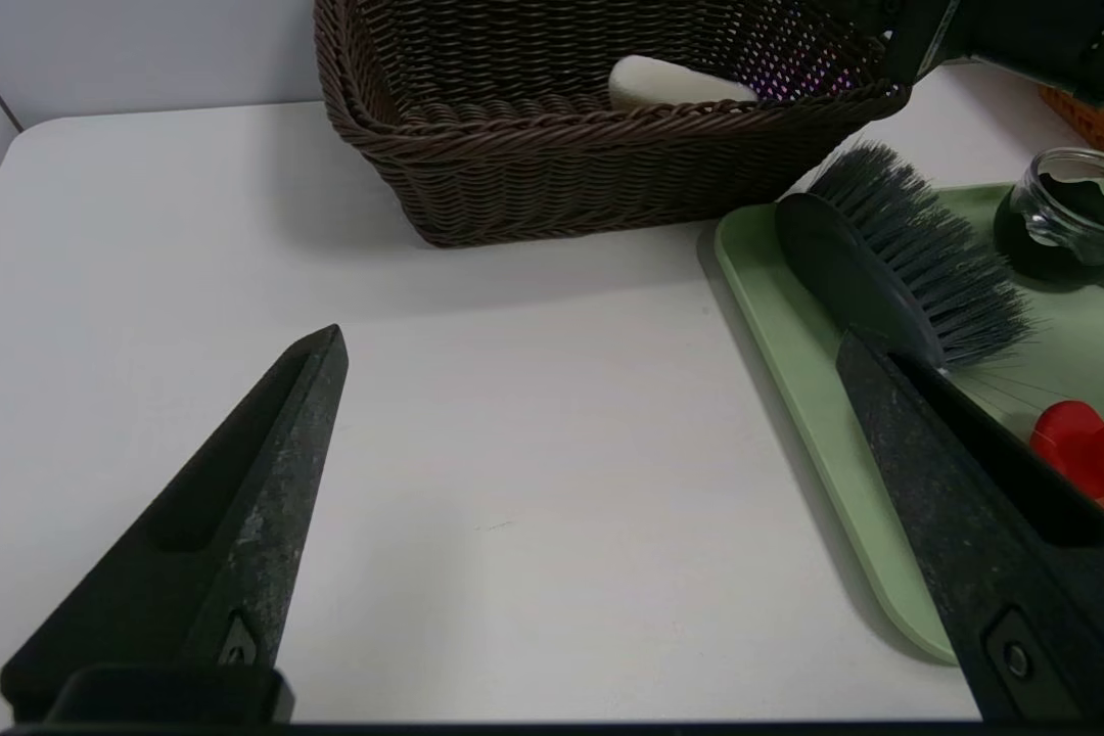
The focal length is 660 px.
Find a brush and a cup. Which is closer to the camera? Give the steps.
Brush: pixel (909, 279), depth ~ 32.7 cm
Cup: pixel (1086, 216), depth ~ 37.8 cm
Compare the depths: 32.7 < 37.8
Answer: brush
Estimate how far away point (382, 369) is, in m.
0.333
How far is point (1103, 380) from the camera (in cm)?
34.1
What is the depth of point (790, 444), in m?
0.317
